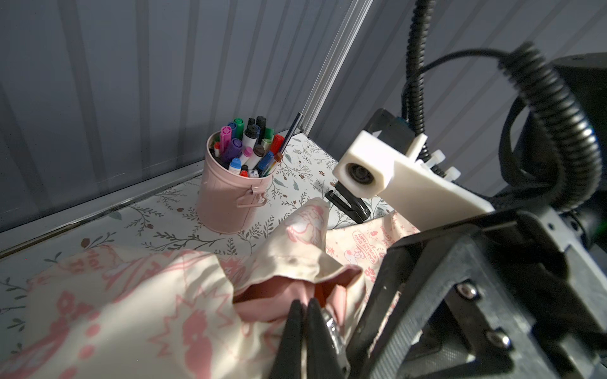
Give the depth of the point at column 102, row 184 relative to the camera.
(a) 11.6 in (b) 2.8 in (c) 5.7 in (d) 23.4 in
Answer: a
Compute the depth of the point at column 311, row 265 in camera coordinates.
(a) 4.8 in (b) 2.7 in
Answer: a
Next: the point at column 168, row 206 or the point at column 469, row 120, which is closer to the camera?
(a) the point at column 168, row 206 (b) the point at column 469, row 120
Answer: a
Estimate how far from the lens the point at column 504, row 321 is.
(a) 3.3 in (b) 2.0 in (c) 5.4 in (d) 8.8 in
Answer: a
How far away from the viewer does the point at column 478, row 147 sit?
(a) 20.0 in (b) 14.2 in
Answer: a
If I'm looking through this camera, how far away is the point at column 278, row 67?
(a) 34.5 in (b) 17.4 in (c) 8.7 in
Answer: b
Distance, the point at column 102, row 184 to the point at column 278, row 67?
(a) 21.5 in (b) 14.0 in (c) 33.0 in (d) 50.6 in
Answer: b
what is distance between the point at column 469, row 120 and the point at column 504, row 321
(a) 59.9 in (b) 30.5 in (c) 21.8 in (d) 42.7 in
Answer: c
